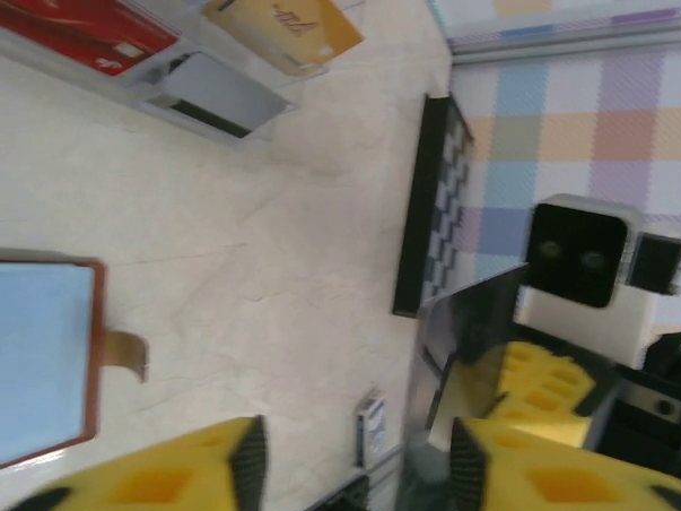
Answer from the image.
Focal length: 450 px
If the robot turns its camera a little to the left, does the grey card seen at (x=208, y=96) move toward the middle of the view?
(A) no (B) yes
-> B
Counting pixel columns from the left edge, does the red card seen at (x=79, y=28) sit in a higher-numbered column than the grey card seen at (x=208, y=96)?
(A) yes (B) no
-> B
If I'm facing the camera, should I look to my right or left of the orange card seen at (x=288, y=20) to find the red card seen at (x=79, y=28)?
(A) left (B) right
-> B
